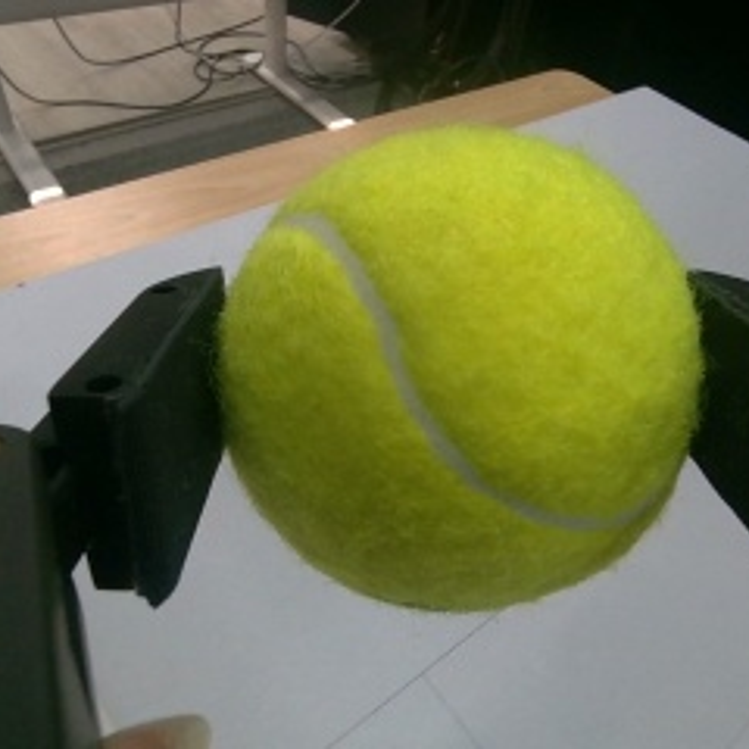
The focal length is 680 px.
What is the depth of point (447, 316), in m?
0.078
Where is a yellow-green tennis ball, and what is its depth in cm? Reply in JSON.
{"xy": [460, 360], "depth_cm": 7.8}
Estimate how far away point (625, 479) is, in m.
0.085
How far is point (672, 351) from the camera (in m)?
0.089
